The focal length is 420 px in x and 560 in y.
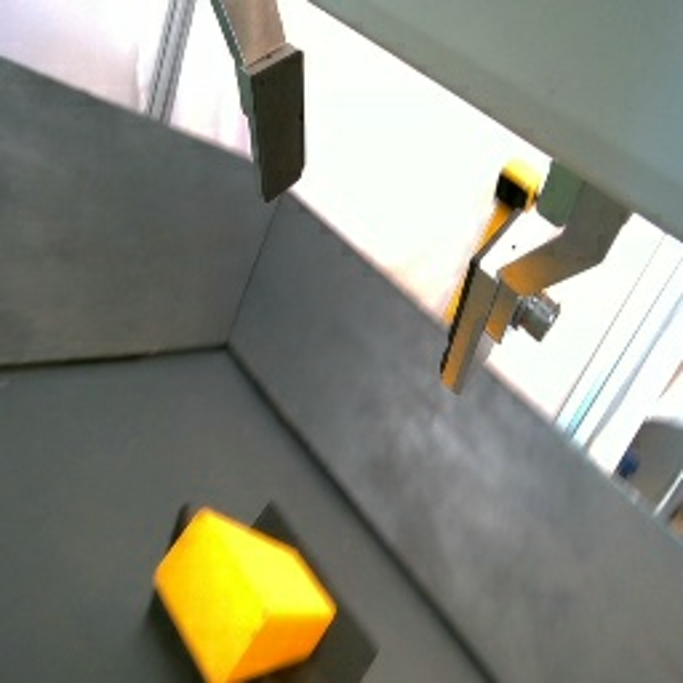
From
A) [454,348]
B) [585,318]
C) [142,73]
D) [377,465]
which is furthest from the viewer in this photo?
[142,73]

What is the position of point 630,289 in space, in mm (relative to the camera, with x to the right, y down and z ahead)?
(357, -49, 496)

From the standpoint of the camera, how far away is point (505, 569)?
40.9 centimetres

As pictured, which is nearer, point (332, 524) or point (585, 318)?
point (332, 524)

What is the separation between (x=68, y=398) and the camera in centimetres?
36.6

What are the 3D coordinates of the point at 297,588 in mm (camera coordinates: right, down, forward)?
(-21, 109, 249)

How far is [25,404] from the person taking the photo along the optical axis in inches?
13.40

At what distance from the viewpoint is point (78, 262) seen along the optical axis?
40.1 cm

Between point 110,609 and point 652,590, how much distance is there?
1.521ft

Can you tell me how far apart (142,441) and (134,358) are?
10.1 centimetres

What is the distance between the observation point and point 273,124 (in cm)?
14.4

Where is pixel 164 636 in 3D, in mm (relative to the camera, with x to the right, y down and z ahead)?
(-110, 142, 269)

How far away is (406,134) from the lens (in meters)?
0.66

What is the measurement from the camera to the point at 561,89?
61mm

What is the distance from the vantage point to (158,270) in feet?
1.54

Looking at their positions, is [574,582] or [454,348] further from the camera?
[574,582]

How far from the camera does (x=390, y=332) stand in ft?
1.74

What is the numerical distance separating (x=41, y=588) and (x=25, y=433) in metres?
0.11

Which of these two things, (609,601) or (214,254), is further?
(214,254)

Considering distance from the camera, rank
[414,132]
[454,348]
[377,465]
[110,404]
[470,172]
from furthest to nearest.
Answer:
[414,132]
[470,172]
[377,465]
[110,404]
[454,348]

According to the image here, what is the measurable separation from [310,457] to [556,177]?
419 mm

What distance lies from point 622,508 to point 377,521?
0.25 meters

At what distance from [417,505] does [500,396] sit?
14.0 cm
